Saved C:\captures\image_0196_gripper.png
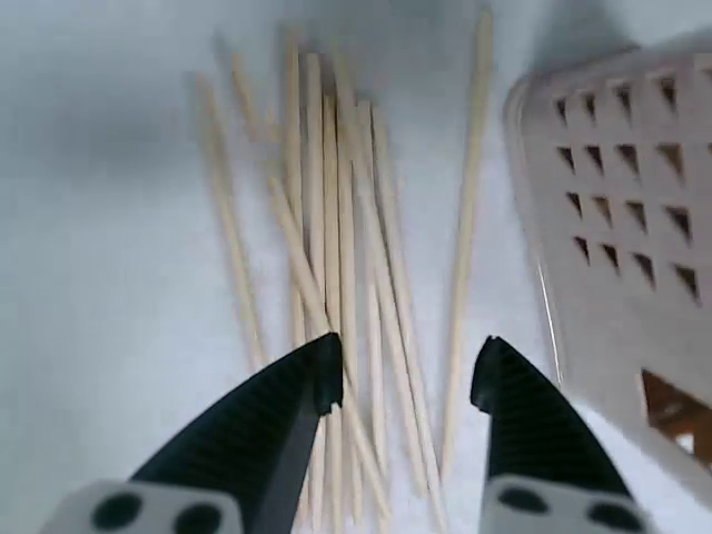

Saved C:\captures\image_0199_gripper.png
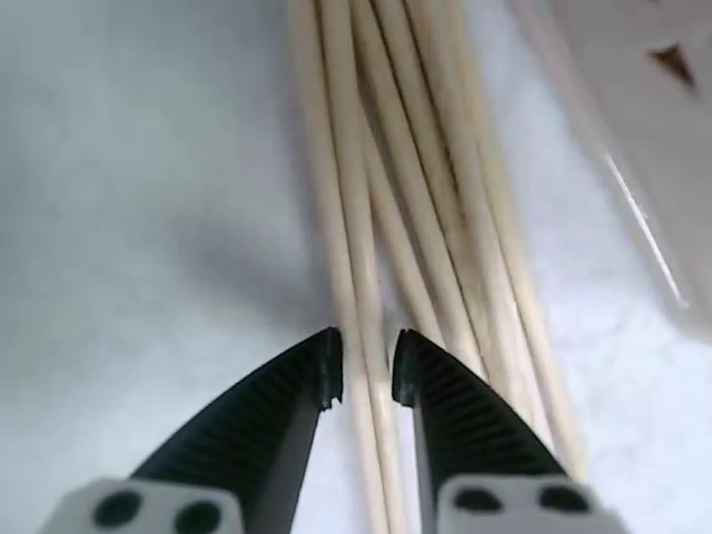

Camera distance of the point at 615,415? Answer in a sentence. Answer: I'd say 16.9 centimeters.
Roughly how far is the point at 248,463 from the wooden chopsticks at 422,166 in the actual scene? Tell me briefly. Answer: ~8.7 centimeters
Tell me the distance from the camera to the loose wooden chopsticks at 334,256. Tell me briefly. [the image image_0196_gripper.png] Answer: Approximately 20.0 centimeters.
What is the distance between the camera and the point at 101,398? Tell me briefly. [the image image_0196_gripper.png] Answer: Around 19.6 centimeters.
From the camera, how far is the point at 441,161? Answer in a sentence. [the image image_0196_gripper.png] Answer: The depth is 19.9 centimeters.
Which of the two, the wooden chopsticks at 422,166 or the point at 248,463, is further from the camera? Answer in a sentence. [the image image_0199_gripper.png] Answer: The wooden chopsticks at 422,166 are the farther one.
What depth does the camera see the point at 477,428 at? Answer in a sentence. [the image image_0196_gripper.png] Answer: The camera is 22.5 centimeters from the point at 477,428.
